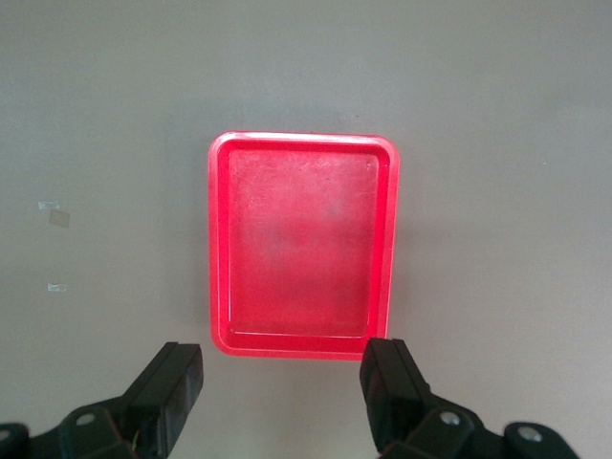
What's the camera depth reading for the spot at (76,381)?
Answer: 61.1 centimetres
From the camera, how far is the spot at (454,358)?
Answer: 59.1 centimetres
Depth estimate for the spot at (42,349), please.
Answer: 60.2 centimetres
